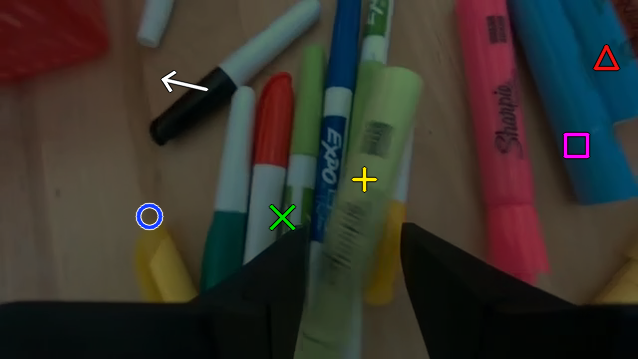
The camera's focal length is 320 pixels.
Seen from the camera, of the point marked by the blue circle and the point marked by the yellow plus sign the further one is the point marked by the blue circle.
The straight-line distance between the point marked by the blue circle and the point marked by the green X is 57 millimeters.
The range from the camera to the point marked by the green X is 124 millimeters.
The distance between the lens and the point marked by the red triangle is 126 millimeters.
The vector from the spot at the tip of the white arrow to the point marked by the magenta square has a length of 172 millimeters.
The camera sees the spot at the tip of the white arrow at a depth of 142 millimeters.
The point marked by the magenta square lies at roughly 122 millimeters from the camera.
